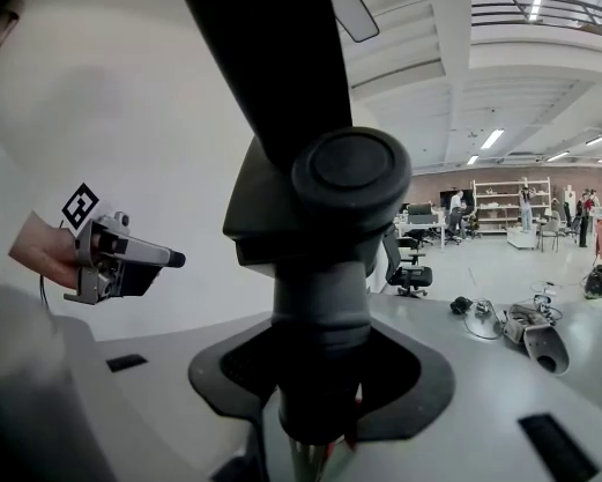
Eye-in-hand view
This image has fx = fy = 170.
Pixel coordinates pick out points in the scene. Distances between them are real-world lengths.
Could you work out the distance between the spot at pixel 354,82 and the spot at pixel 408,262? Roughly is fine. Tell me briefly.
About 102 inches.
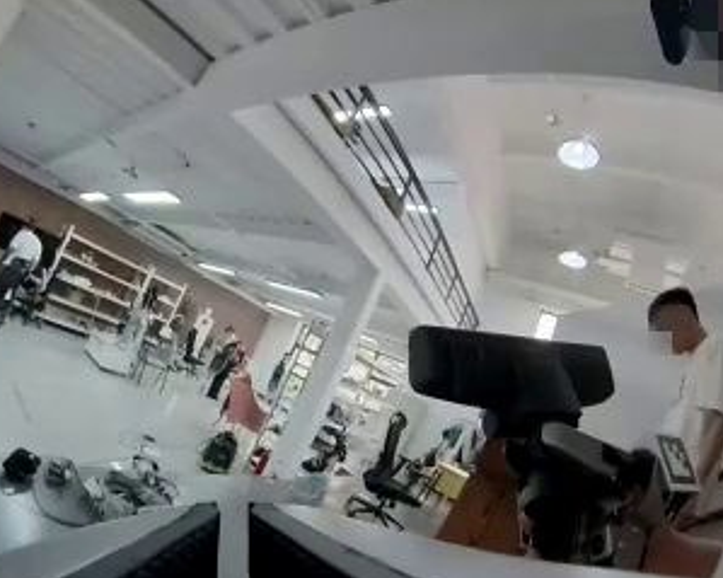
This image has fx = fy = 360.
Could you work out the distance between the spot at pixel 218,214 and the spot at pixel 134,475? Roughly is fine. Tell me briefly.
About 142 inches.
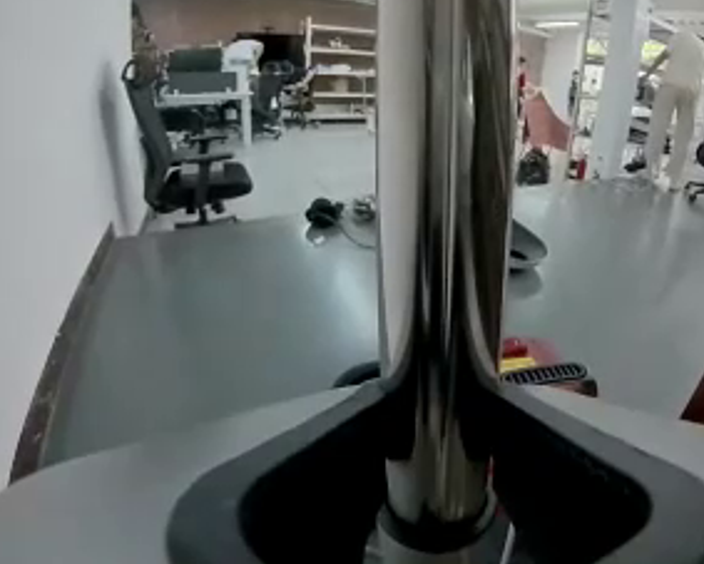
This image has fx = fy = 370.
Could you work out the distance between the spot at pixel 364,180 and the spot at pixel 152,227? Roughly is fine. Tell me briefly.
About 77 inches.
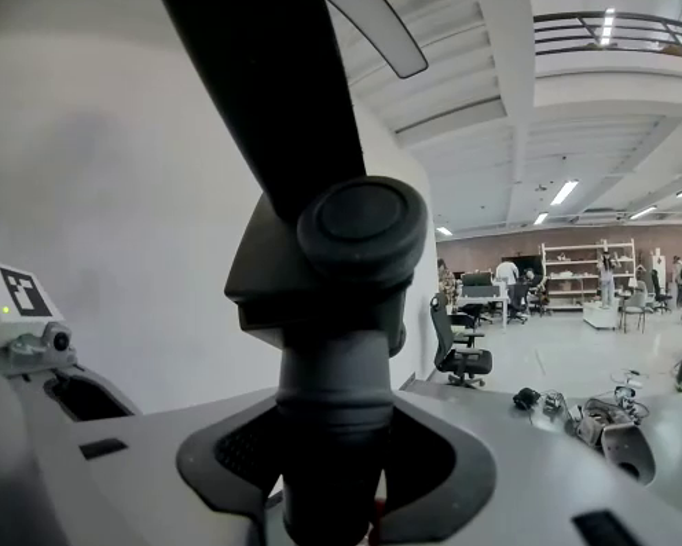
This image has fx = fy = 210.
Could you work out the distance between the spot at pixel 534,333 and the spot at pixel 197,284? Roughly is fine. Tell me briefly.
About 209 inches.
